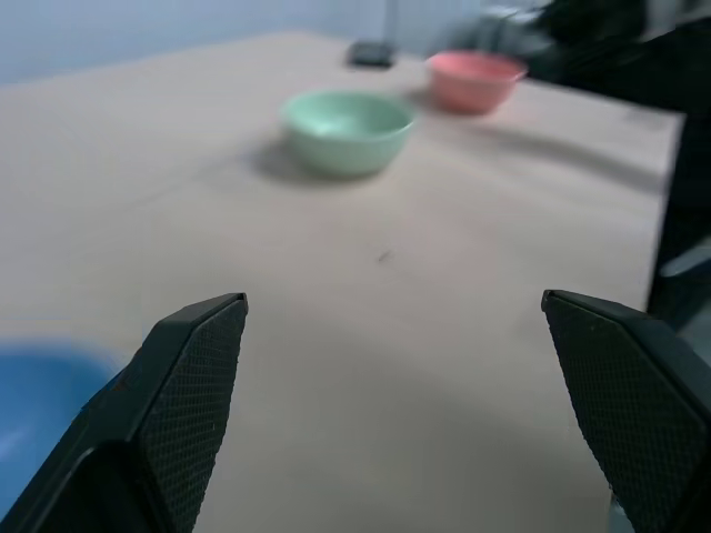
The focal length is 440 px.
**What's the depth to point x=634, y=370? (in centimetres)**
7.0 cm

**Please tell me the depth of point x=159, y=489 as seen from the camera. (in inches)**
2.4 in

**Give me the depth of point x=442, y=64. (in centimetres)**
65.2 cm

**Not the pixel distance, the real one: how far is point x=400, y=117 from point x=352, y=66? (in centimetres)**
36.7 cm

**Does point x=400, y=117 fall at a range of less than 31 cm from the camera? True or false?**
false

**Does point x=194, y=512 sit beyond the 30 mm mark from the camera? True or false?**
true

